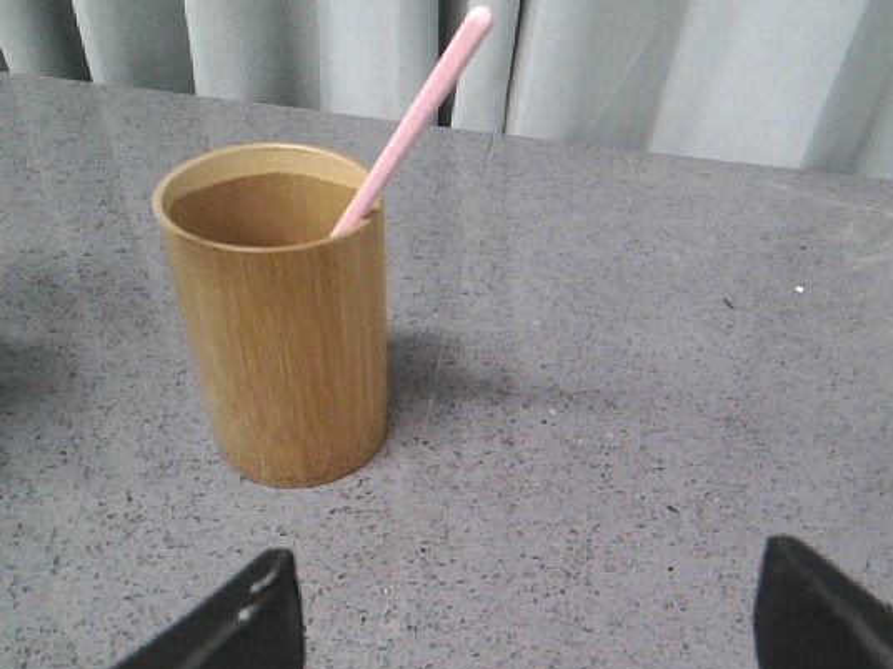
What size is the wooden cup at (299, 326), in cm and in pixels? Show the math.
Actual span ≈ 14.5 cm
Endpoints: (250, 146), (340, 477)
Span in pixels = √((340 - 250)² + (477 - 146)²) = 343 px
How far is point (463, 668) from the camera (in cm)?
31.5
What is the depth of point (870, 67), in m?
0.607
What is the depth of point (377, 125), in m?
0.631
